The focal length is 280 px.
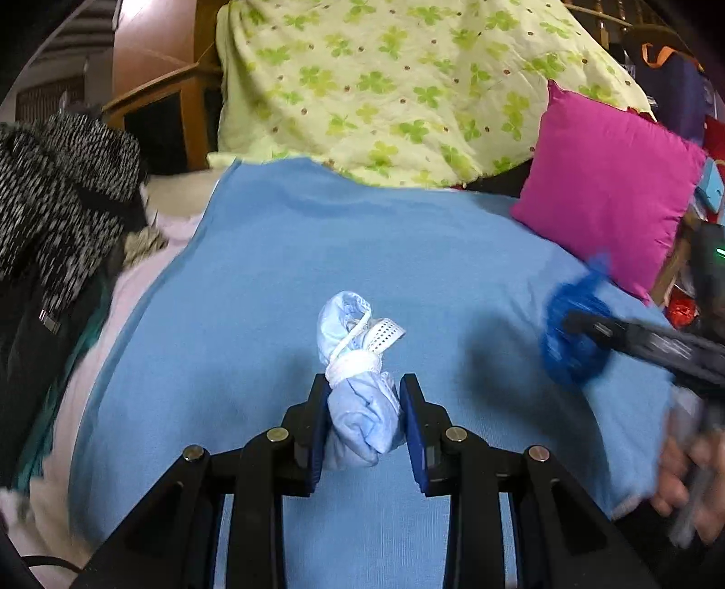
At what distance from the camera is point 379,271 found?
1.247ft

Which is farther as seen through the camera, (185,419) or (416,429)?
(185,419)

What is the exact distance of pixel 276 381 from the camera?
240 millimetres

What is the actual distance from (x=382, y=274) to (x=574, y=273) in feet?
1.181

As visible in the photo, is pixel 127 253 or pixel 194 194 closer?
pixel 127 253

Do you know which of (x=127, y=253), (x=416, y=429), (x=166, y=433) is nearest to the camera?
(x=416, y=429)

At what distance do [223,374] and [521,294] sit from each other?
0.376m

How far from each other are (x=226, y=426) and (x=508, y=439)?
0.243m

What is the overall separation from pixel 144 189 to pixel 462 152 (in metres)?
0.986

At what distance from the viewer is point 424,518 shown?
149 mm

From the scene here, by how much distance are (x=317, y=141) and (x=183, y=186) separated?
0.416 metres

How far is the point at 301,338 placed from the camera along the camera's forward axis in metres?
0.284

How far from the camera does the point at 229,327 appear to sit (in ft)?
0.957

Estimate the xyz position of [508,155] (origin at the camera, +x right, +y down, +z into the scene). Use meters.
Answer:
(0.463, -0.451, 0.724)

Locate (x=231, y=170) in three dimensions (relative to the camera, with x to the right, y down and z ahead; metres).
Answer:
(-0.323, -0.313, 0.592)

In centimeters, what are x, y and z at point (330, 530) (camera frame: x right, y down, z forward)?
(-2.3, 16.5, 14.3)

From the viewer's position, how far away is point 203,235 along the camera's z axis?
18.96 inches

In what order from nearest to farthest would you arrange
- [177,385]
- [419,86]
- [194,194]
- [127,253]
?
[177,385] < [127,253] < [194,194] < [419,86]

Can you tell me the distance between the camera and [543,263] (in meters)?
0.410

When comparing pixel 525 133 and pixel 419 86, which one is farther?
pixel 419 86

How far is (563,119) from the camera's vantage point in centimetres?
38.5

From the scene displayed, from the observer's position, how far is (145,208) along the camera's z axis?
50.7 cm

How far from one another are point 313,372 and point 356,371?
157mm
